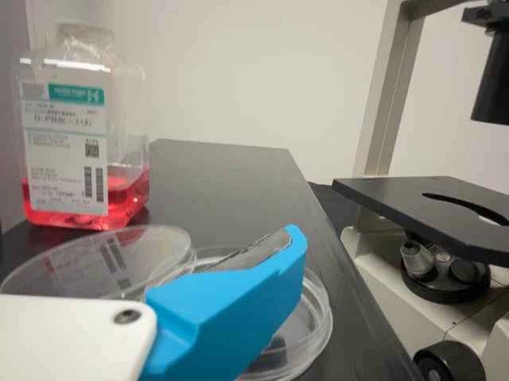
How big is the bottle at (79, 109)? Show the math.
Real size ≈ 14.6 cm
Opposite edges: (74, 21), (87, 229)
Size in pixels = √((87 − 74)² + (229 − 21)²) = 208 px
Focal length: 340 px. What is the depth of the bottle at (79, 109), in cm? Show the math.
Depth = focal length × real size / size in pixels = 340 × 14.6 / 208 = 23.9 cm
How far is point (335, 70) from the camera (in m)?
0.957
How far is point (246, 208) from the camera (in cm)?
34.0
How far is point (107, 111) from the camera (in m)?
0.239
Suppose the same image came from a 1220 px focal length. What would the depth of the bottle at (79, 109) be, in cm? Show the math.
Depth = focal length × real size / size in pixels = 1220 × 14.6 / 208 = 85.6 cm
